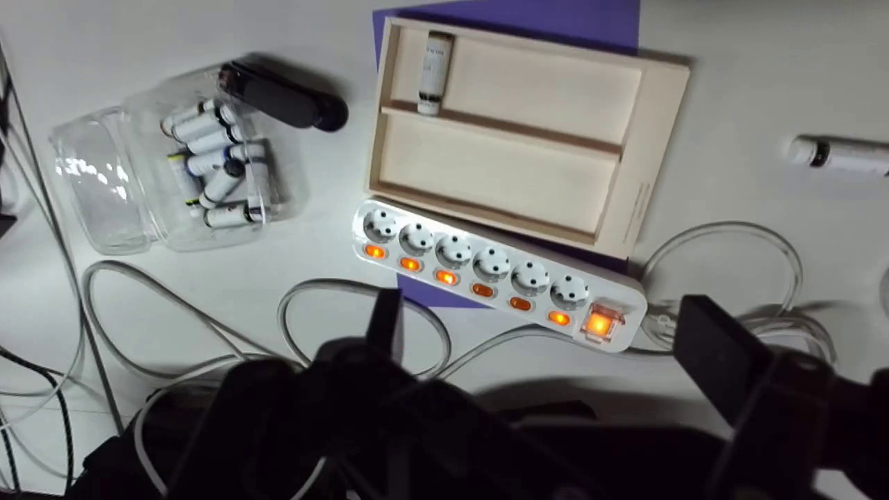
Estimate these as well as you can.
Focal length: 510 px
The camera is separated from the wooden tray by 52.4 centimetres.
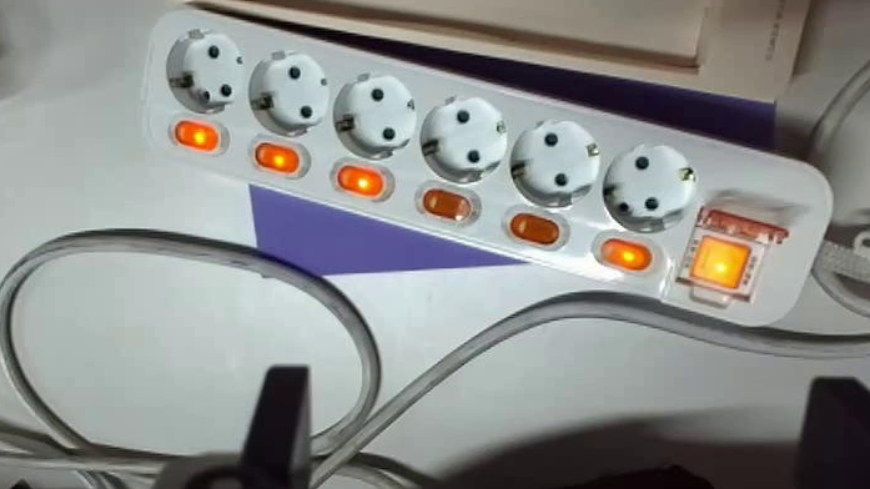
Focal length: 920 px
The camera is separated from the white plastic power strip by 41.5 centimetres.
